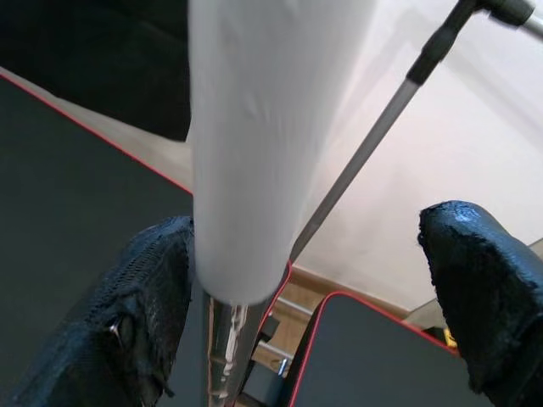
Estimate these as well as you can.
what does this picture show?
a white cylindrical object held up close between two dark gripper fingers, above dark mats with red edges.
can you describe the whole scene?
a smooth white cylinder hangs down the middle of the view, with a shiny, see-through-looking part below it and a dark, worn-looking gripper finger on either side. dark grey surfaces with red trim sit below, with a gap between them showing a wood-coloured floor. a grey pole with black joints runs diagonally in front of a pale wall.
What's the range from the camera to the surface at <456, 335>? Answer in cm.
The surface at <456, 335> appears at a camera distance of 7.9 cm.
Between the surface at <456, 335> and the point at pixel <255, 144>, what's the distance? Answer in cm.
The straight-line distance between the surface at <456, 335> and the point at pixel <255, 144> is 6.5 cm.
